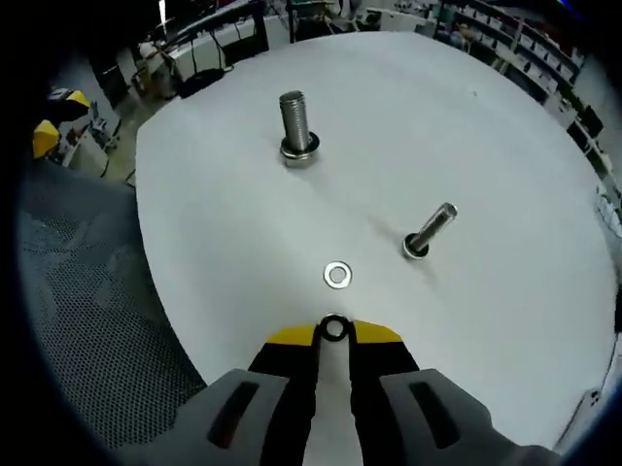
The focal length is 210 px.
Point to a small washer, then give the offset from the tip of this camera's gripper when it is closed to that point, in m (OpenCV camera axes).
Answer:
[334, 328], offset (-0.005, 0.008, -0.003)

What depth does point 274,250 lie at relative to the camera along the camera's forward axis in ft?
0.492

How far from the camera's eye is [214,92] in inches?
11.21

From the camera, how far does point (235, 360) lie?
117mm

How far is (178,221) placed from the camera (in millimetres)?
166

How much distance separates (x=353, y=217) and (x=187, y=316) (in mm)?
159

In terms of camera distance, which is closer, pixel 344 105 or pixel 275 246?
pixel 275 246

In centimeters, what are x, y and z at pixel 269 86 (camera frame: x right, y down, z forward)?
(-9.0, -23.7, 26.3)

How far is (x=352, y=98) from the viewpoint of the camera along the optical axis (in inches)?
9.14

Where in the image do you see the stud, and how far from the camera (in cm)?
[295, 123], 14.4 cm

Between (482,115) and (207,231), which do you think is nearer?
(207,231)

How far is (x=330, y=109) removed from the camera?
0.222 meters

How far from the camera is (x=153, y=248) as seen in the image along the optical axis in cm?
15.6

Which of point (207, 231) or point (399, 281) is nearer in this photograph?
point (399, 281)

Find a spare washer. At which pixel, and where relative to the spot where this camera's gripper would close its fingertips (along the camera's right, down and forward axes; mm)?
(337, 275), offset (-3, -26, 13)

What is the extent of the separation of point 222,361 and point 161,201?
7.24 inches

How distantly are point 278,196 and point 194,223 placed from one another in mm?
85

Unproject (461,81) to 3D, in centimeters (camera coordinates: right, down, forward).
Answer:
(31.2, -35.0, 29.6)

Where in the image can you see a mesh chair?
(87, 320)

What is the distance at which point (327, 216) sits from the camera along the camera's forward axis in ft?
0.524

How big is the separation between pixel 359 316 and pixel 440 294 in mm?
64
